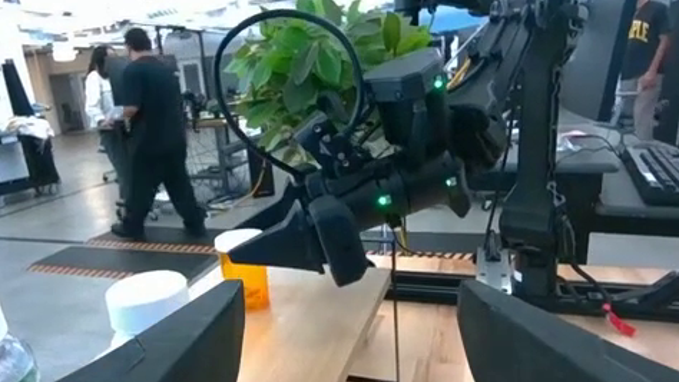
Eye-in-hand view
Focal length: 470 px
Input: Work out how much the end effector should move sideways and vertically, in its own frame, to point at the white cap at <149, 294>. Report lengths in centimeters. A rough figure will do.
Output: 10 cm to the left; 7 cm down
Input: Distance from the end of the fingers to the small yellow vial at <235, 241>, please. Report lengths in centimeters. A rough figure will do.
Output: About 30 cm
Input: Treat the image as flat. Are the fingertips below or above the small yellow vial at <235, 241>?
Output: Below
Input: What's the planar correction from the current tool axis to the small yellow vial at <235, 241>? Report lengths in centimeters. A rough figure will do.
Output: 8 cm to the left; 10 cm down
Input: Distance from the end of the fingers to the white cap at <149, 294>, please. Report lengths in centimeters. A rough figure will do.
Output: About 17 cm
